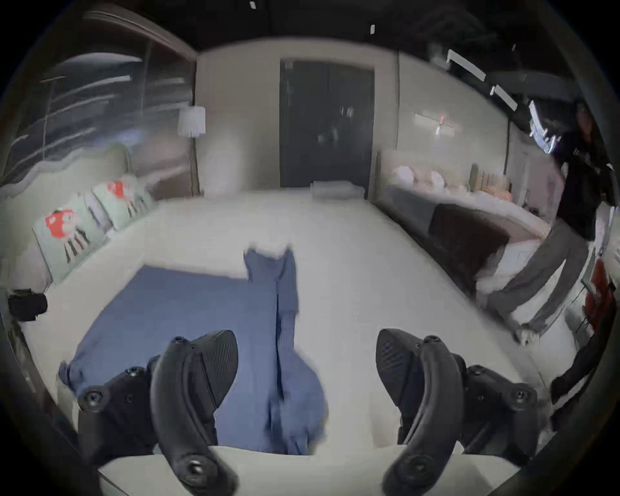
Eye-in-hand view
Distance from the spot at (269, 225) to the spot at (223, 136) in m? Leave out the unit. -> 2.40
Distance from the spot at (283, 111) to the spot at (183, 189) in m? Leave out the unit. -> 1.90
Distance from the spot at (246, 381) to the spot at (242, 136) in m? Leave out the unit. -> 2.94
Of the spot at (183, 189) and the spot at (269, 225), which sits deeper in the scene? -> spot at (183, 189)
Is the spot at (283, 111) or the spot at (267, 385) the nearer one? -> spot at (267, 385)
